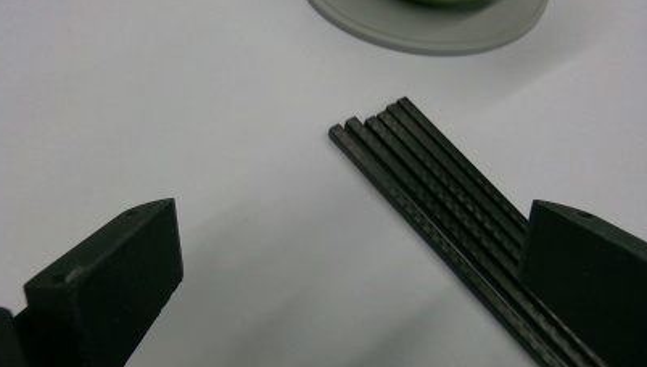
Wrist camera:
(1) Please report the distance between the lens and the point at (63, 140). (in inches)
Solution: Roughly 6.2in.
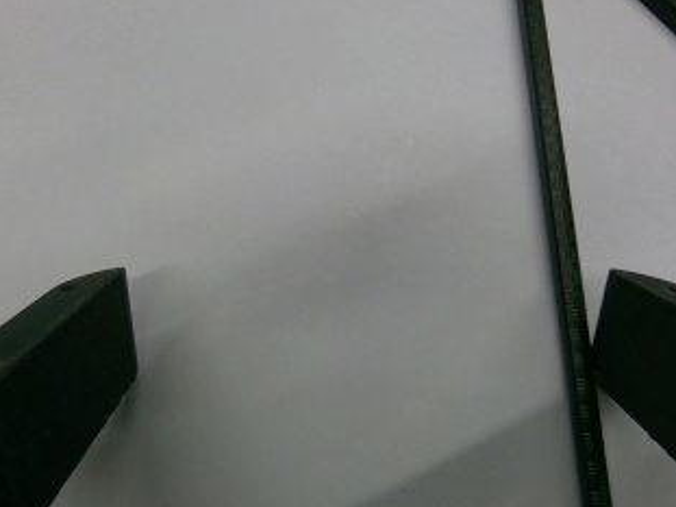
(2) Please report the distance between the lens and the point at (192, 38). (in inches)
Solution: Roughly 5.2in.
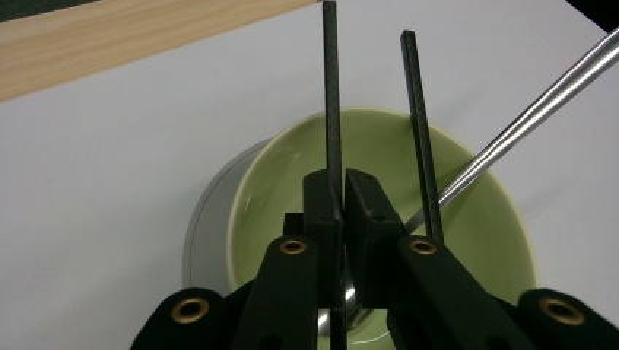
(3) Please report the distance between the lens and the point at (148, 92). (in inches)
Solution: Roughly 8.2in.
